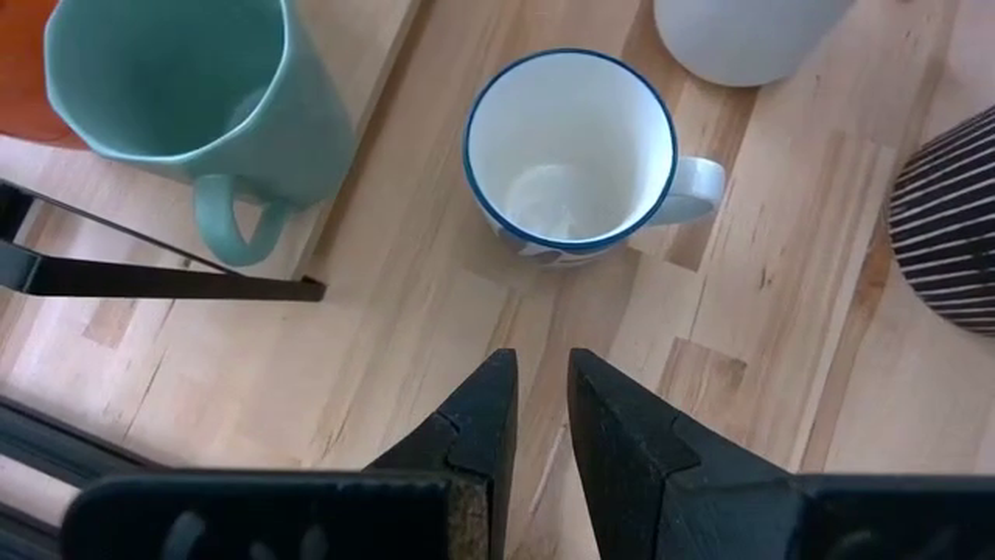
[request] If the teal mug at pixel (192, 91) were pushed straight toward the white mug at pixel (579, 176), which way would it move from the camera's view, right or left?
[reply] right
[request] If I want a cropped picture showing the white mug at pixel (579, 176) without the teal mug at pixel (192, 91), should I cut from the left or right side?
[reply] left
